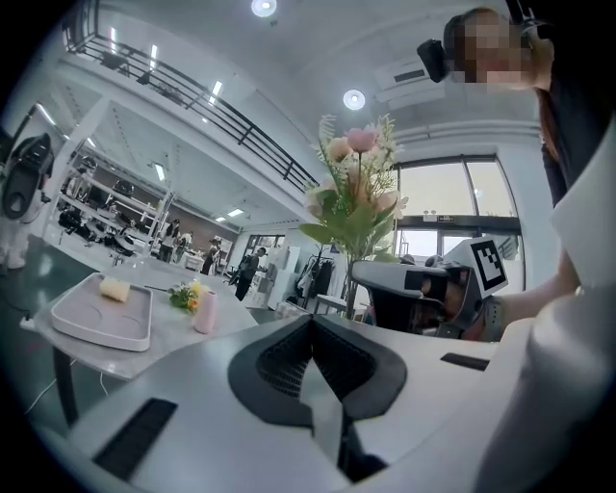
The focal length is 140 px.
Locate the small pink vase with one point. -> [206, 314]
is pixel [294, 217] behind pixel [319, 309] depth-wise -> yep
Is pixel [263, 156] nearer to the camera than the yellow flower sprig, or the other way round? -> yellow flower sprig
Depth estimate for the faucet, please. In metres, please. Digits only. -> not in this picture
